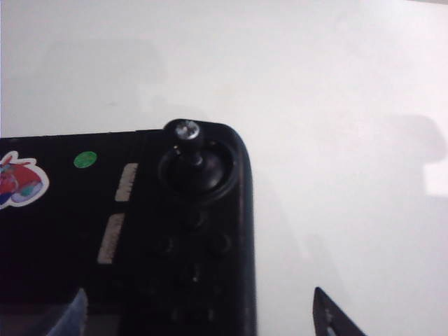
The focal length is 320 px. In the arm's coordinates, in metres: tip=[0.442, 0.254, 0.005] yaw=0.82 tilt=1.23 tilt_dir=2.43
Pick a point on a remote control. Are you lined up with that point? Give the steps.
Remote control: at (136, 218)
Spot straight below the gripper: (198, 290)
Error right in the picture ≈ -0.025 m
Error up in the picture ≈ 0.026 m
Picture right, in the arm's axes = (cos(yaw), sin(yaw)) = (cos(0.82), sin(0.82)) = (0.682, 0.731)
Picture up, in the arm's axes = (-sin(yaw), cos(yaw)) = (-0.731, 0.682)
Move = error right × picture right + error up × picture up = -0.025 × (0.682, 0.731) + 0.026 × (-0.731, 0.682) = (-0.036, -0.001) m
Goal = tip + move = (0.442, 0.254) + (-0.036, -0.001) = (0.406, 0.253) m
Length of the move = √((-0.036)² + (-0.001)²) = 0.036 m
Lined up (within 0.02 m)? 0.036 ≥ 0.02, so no
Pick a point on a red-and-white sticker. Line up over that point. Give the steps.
Red-and-white sticker: at (24, 182)
Spot straight below the gripper: (198, 290)
Error right in the picture ≈ -0.076 m
Error up in the picture ≈ 0.045 m
Picture right, in the arm's axes = (cos(yaw), sin(yaw)) = (cos(0.82), sin(0.82)) = (0.682, 0.731)
Picture up, in the arm's axes = (-sin(yaw), cos(yaw)) = (-0.731, 0.682)
Move = error right × picture right + error up × picture up = -0.076 × (0.682, 0.731) + 0.045 × (-0.731, 0.682) = (-0.085, -0.025) m
Goal = tip + move = (0.442, 0.254) + (-0.085, -0.025) = (0.357, 0.229) m
Length of the move = √((-0.085)² + (-0.025)²) = 0.089 m
Lined up before moving (within 0.02 m)? 0.089 ≥ 0.02, so no
